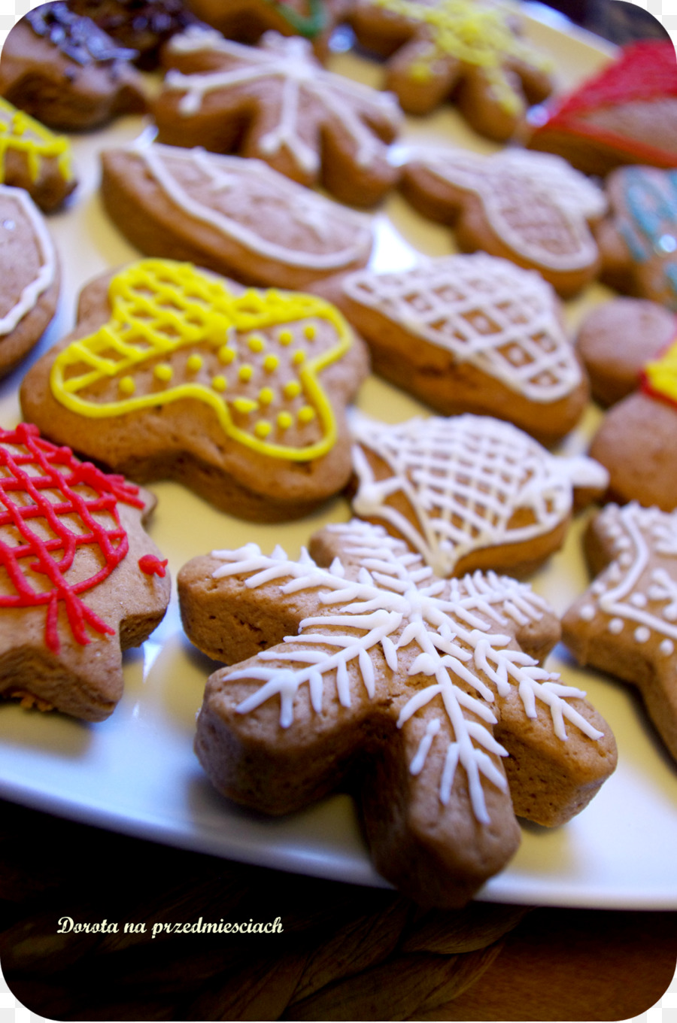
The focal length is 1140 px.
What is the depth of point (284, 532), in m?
0.218
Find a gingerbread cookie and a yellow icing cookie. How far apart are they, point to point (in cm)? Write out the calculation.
Gingerbread cookie: at (391, 702), depth ≈ 17.4 cm
Yellow icing cookie: at (210, 357), depth ≈ 21.4 cm
Difference across the image ≈ 6.6 cm
Depth difference = 21.4 − 17.4 = 4.0 cm
Distance = √(difference across the image² + depth difference²) = √(6.6² + 4.0²) = 7.7 cm
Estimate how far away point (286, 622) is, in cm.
18.4
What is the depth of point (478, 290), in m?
0.255
